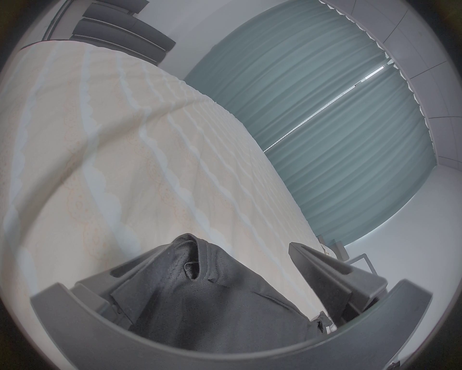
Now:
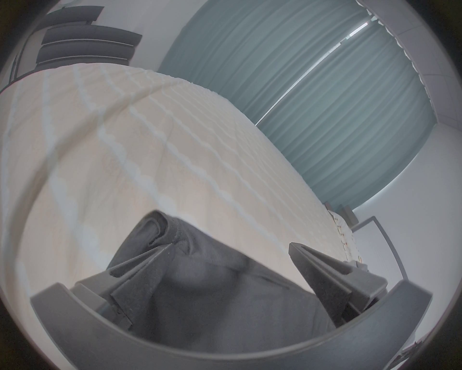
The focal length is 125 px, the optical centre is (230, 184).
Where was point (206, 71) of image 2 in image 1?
[226, 92]
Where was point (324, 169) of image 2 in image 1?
[321, 204]
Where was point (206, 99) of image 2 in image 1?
[226, 121]
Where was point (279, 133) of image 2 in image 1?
[283, 164]
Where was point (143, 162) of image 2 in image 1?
[181, 175]
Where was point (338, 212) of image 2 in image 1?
[330, 246]
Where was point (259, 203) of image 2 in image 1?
[267, 229]
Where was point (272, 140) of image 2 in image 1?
[276, 169]
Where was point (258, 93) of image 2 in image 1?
[270, 122]
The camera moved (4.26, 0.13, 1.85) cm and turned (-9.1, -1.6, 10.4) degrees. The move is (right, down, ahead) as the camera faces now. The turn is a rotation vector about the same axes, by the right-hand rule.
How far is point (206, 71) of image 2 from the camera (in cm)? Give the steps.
In image 1: (226, 92)
Lens distortion: too large to triangulate
Depth ≈ 112.7 cm
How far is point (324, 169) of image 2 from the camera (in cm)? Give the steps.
In image 1: (321, 204)
Lens distortion: too large to triangulate
Depth ≈ 120.5 cm
